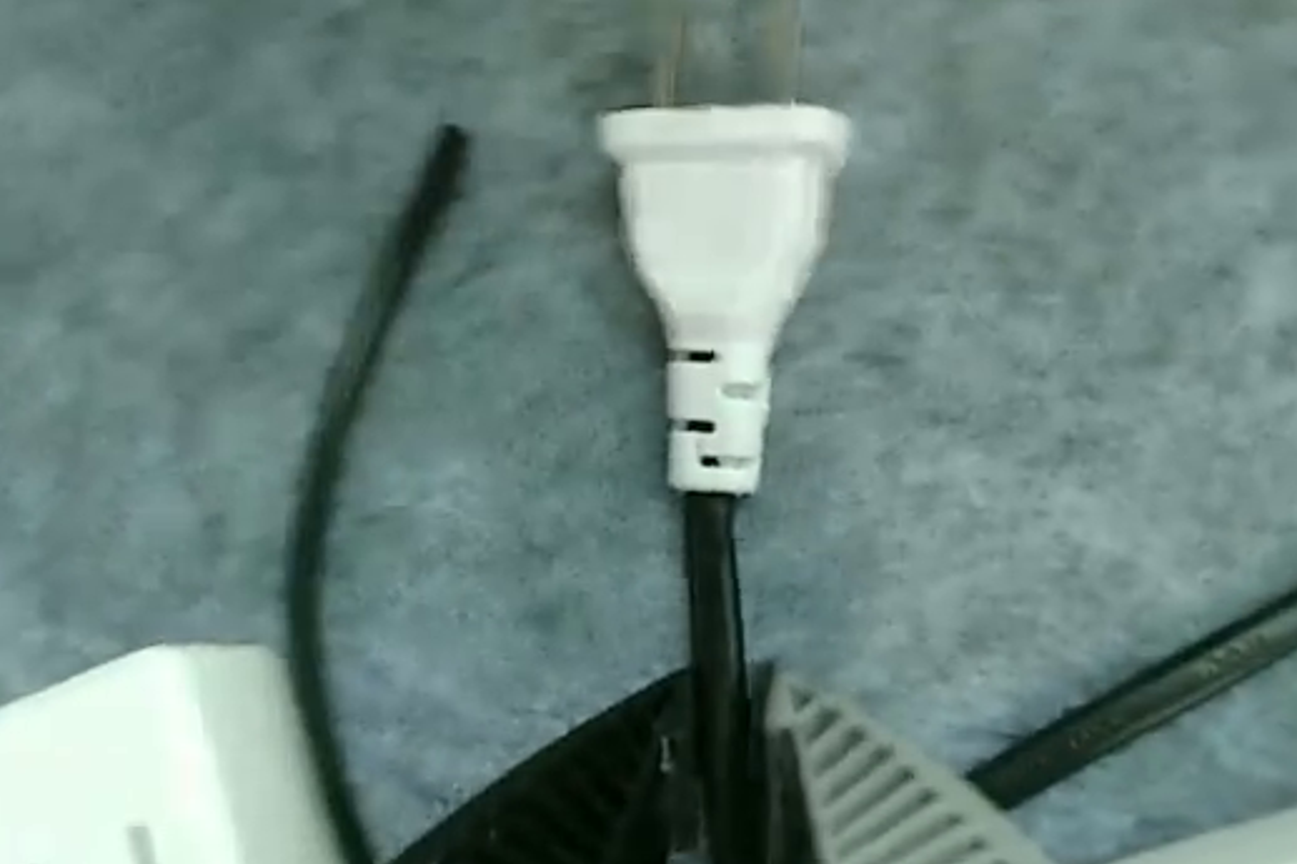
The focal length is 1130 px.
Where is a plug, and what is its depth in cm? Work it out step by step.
Pixel: (722, 211)
Opposite edges: (724, 106), (724, 492)
Apparent size = 492 - 106 = 386 px
Physical size ≈ 4.7 cm
Distance from the camera = focal length · physical size / apparent size = 1130 · 4.7 / 386 = 13.8 cm
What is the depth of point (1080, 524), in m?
0.149
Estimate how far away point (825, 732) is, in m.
0.114
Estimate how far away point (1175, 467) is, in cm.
14.6
